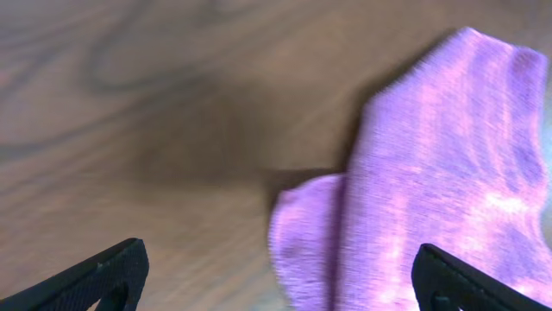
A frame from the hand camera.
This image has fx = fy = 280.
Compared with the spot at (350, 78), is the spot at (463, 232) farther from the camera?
No
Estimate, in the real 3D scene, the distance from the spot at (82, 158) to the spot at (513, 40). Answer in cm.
The spot at (513, 40) lies at a distance from the spot at (82, 158) of about 39.9 cm.
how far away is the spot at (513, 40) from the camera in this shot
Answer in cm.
The estimated depth of the spot at (513, 40) from the camera is 27.7 cm.
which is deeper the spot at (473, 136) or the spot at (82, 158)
Checking the spot at (473, 136) against the spot at (82, 158), the farther from the camera turns out to be the spot at (473, 136).
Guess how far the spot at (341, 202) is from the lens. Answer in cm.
In camera coordinates, the spot at (341, 202) has a depth of 20.1 cm.
